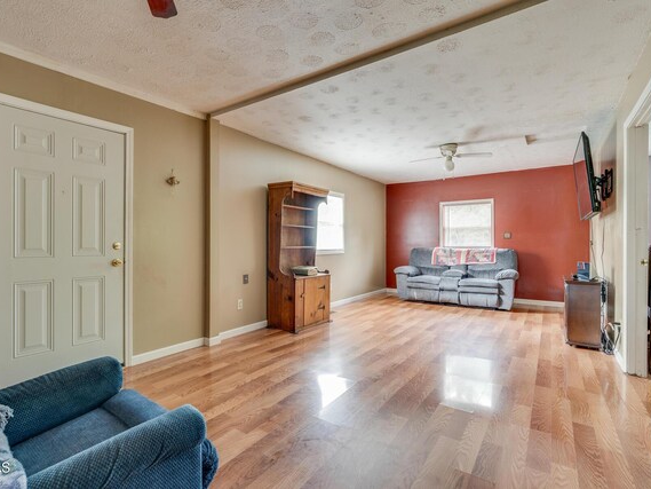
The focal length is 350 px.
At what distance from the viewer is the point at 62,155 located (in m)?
2.65

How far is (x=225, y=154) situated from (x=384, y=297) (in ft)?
14.6

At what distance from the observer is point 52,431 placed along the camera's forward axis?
50.8 inches

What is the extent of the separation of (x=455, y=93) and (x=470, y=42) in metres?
0.80

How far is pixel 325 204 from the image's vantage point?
558 cm

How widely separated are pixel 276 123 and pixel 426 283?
157 inches

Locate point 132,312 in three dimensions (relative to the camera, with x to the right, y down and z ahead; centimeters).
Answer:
(-175, 61, 308)

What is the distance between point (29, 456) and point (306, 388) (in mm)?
1736

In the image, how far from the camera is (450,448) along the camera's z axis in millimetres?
1874

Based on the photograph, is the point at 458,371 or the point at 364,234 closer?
the point at 458,371

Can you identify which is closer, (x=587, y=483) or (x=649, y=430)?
(x=587, y=483)

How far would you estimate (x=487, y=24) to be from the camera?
7.06ft

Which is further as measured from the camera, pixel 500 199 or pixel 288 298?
pixel 500 199

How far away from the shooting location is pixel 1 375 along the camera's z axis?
2359 mm

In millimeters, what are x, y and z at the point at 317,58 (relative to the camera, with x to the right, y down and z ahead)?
(-62, -1394, 2599)

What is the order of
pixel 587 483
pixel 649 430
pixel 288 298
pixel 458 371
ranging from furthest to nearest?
pixel 288 298 → pixel 458 371 → pixel 649 430 → pixel 587 483

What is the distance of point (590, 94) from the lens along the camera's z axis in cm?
319

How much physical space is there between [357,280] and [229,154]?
3574mm

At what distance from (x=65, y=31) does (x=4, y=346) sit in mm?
2176

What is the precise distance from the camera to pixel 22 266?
2450 millimetres

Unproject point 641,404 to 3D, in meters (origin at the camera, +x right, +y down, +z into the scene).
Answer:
(2.13, 1.08, 2.39)

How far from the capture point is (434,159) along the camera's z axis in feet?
17.9

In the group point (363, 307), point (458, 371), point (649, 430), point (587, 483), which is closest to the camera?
point (587, 483)
